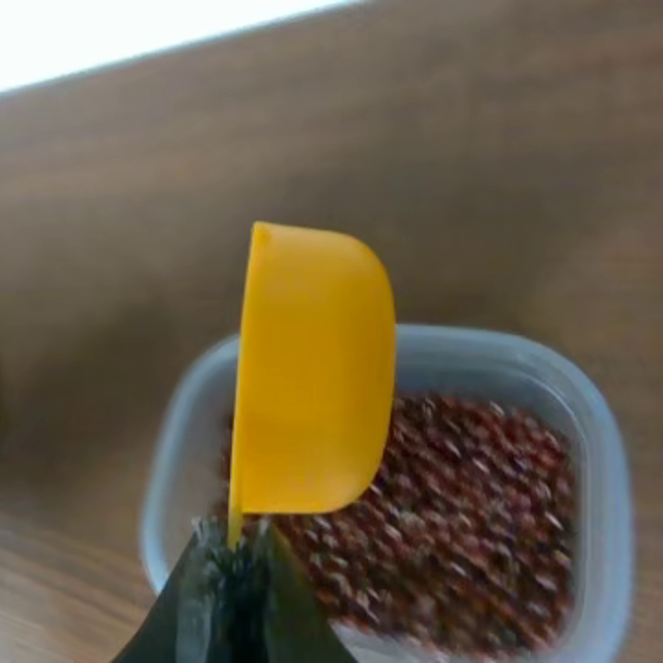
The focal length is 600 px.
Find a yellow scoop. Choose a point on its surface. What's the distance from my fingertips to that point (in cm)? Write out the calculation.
Where the fingertips would meet: at (244, 549), depth ~ 9.5 cm
Yellow scoop: at (314, 396), depth ~ 10.3 cm
Ahead = object depth - fingertip depth = 10.3 - 9.5 = 0.8 cm
Right of the fingertips ~ 1.2 cm
Down from the fingertips ~ -2.3 cm
Straight-line distance = sqrt(ahead**2 + right**2 + down**2) = sqrt(0.8**2 + 1.2**2 + (-2.3)**2) = 2.7 cm
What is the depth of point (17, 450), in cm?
37.9
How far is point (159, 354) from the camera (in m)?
0.362
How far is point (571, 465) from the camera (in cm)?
20.0
